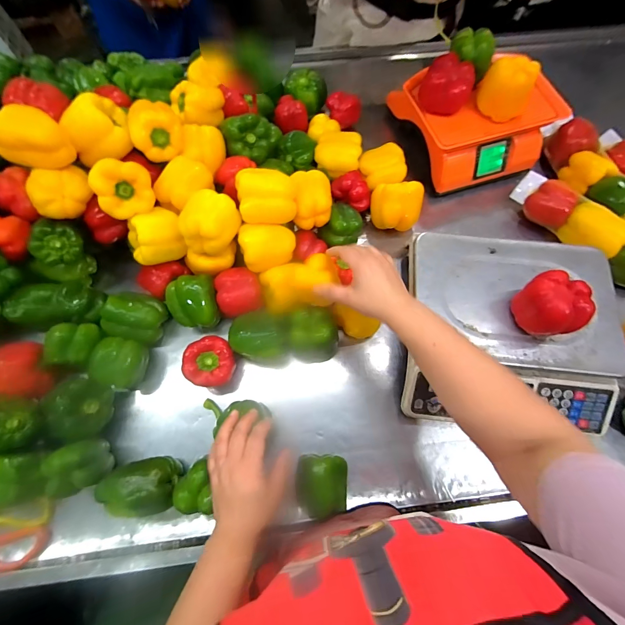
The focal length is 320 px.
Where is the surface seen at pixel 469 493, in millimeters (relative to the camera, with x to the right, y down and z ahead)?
(252, 289, 513)

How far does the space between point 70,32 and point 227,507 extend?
268.3 centimetres

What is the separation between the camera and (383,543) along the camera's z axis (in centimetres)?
25.4

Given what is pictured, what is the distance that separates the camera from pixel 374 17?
724 millimetres

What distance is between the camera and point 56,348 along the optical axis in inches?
20.14

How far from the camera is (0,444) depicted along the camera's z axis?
44.4 centimetres

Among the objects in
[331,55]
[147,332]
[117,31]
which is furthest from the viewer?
[117,31]

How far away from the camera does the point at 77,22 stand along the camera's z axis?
1818mm

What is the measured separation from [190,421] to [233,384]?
0.301 feet

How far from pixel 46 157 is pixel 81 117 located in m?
0.084

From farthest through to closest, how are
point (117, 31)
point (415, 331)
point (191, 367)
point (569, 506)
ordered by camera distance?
point (117, 31)
point (191, 367)
point (415, 331)
point (569, 506)

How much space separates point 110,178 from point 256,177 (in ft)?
0.695

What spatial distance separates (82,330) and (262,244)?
0.328 meters

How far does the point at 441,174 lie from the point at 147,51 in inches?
48.41

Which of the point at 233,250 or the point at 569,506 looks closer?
the point at 569,506

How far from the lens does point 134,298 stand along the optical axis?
21.86 inches

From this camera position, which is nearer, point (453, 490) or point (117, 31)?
point (453, 490)

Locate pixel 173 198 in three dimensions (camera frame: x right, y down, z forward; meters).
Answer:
(-0.228, -0.187, 0.527)

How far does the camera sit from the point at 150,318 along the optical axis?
0.547 m

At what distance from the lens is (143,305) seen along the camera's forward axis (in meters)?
0.547

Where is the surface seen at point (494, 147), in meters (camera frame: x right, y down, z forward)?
(0.363, -0.328, 0.639)

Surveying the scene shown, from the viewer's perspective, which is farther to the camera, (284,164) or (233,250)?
(284,164)

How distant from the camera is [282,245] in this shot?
555 millimetres
